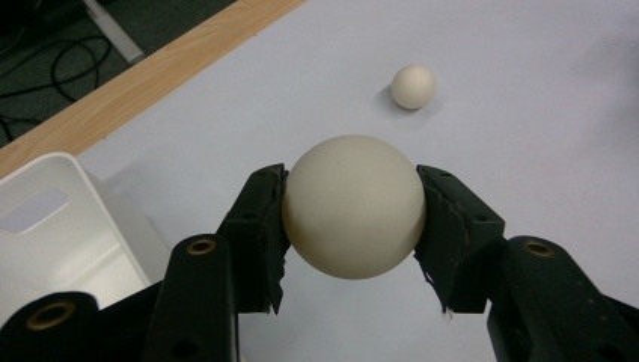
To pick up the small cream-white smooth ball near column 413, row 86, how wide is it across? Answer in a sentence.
In reality, the small cream-white smooth ball near column 413, row 86 is 37 mm wide.
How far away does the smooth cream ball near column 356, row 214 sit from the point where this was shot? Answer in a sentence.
Seen from the camera, the smooth cream ball near column 356, row 214 lies at a depth of 80 mm.
